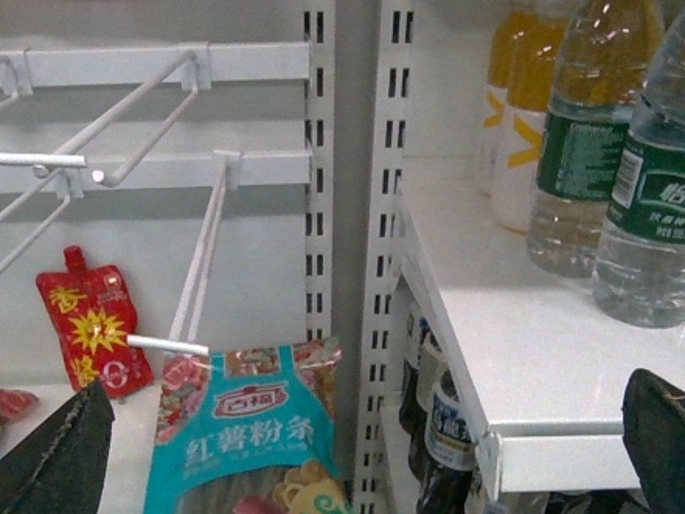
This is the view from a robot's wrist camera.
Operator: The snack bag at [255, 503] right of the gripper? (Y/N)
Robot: N
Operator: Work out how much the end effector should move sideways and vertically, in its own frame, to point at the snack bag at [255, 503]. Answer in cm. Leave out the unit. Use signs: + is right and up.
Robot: [-5.2, -34.8]
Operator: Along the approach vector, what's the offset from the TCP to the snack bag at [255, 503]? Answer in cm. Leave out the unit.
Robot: 26.5
